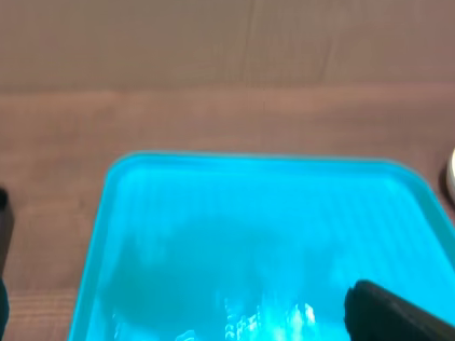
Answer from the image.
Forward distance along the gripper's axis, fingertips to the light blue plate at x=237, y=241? 25.7 centimeters
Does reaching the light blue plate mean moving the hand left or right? right
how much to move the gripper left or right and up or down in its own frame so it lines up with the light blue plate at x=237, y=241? 6.8 centimeters to the right, 17.6 centimeters down
